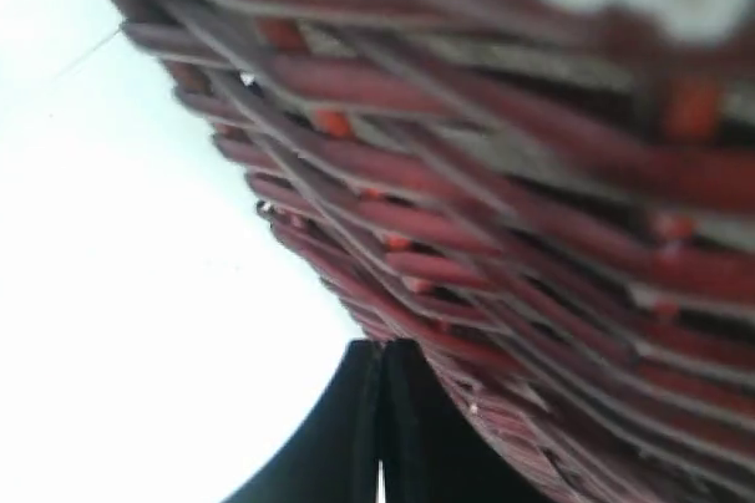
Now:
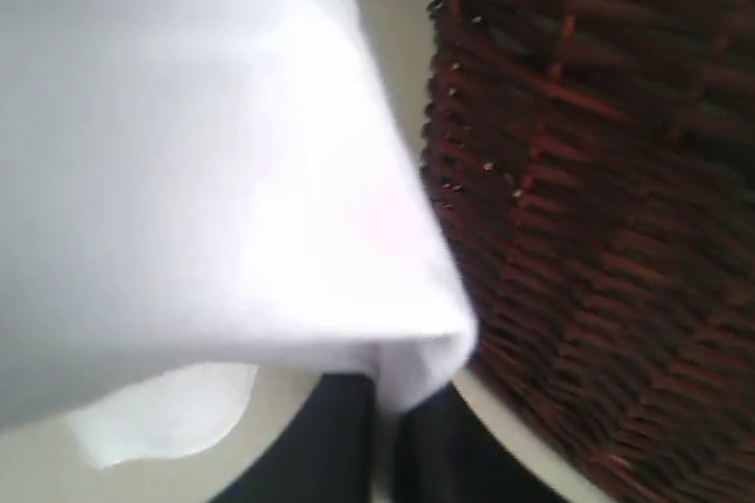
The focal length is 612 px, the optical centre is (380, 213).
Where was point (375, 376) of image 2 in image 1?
on the gripper
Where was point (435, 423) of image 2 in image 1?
on the gripper
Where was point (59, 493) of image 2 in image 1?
out of view
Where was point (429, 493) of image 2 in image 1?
on the gripper
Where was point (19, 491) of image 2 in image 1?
out of view
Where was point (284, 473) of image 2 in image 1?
on the gripper
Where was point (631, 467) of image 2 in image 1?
out of view
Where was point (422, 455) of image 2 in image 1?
on the gripper
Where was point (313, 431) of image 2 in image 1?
on the gripper
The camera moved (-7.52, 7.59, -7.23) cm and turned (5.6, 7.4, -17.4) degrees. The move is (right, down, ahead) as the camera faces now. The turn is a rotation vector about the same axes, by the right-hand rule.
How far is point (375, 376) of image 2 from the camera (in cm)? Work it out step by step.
In image 1: it moves with the camera, so can't triangulate
Depth by eye ≈ 10.0 cm
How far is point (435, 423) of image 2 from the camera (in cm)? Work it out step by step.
In image 1: it moves with the camera, so can't triangulate
Depth by eye ≈ 8.5 cm
